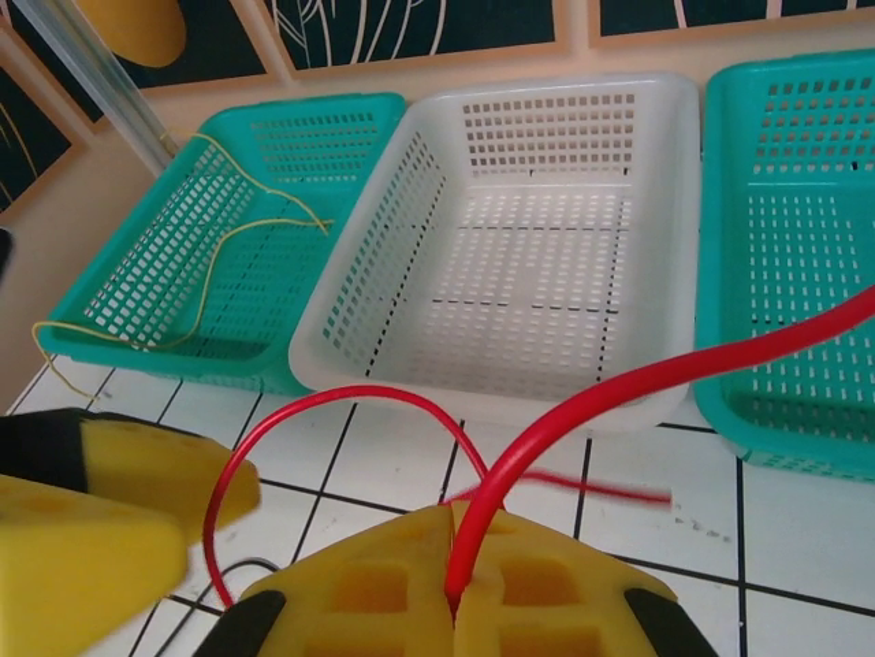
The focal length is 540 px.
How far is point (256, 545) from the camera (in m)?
0.419
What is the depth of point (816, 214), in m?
0.463
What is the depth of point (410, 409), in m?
0.454
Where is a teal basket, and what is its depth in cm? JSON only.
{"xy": [315, 149], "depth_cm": 63.6}
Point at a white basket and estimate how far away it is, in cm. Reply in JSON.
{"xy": [512, 267], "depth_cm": 51.6}
